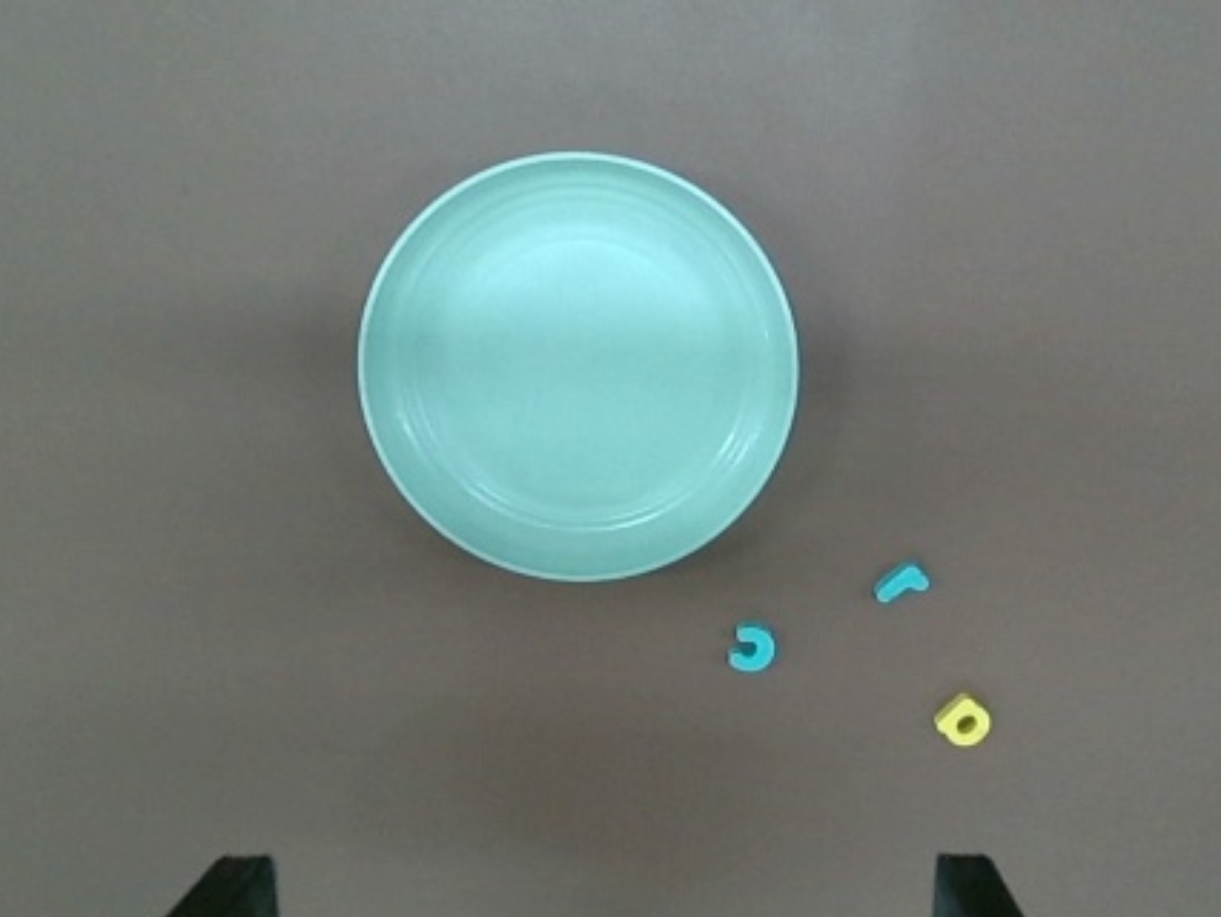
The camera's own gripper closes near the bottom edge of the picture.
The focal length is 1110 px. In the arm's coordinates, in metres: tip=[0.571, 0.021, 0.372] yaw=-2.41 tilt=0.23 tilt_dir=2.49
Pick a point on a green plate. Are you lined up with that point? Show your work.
Green plate: pixel (577, 339)
Where the gripper would land: (621, 346)
Error right in the picture ≈ -0.021 m
Error up in the picture ≈ 0.004 m
Picture right, in the arm's axes = (cos(yaw), sin(yaw)) = (cos(-2.41), sin(-2.41)) = (-0.744, -0.668)
Picture up, in the arm's axes = (-sin(yaw), cos(yaw)) = (0.668, -0.744)
Move = error right × picture right + error up × picture up = -0.021 × (-0.744, -0.668) + 0.004 × (0.668, -0.744) = (0.018, 0.011) m
Target = tip + move = (0.571, 0.021) + (0.018, 0.011) = (0.589, 0.032) m
Distance to move = √(0.018² + 0.011²) = 0.021 m
Lined up (within 0.02 m)? 0.021 ≥ 0.02, so no
